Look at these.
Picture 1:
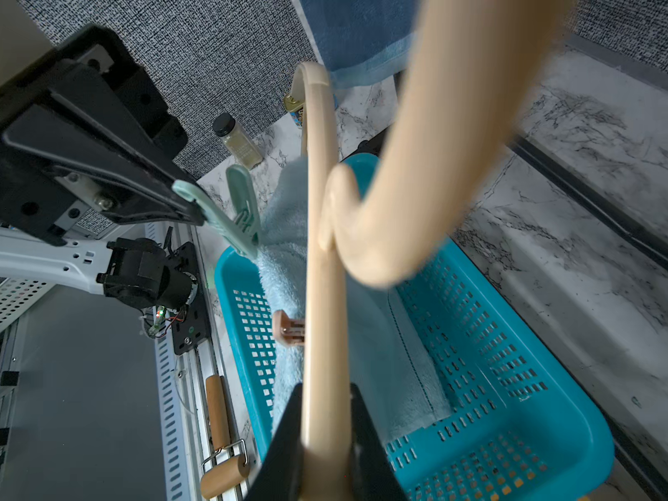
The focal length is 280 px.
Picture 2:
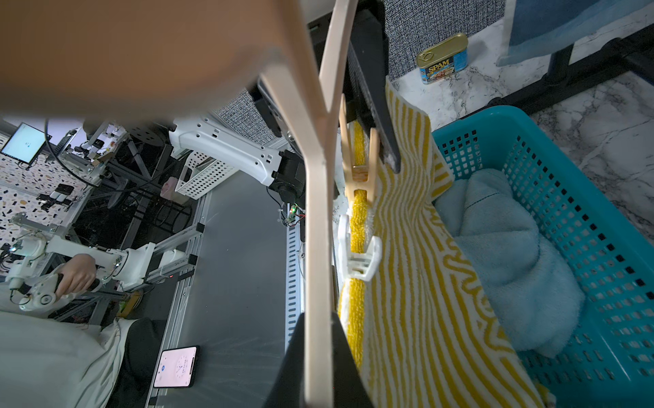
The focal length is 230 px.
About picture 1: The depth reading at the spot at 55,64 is 123 mm.
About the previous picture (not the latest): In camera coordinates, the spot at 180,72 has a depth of 541 mm.
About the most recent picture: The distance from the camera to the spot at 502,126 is 318 mm.
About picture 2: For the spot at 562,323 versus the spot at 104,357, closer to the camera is the spot at 562,323.
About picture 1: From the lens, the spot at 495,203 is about 391 mm away.
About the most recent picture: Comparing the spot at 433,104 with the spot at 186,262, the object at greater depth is the spot at 186,262.
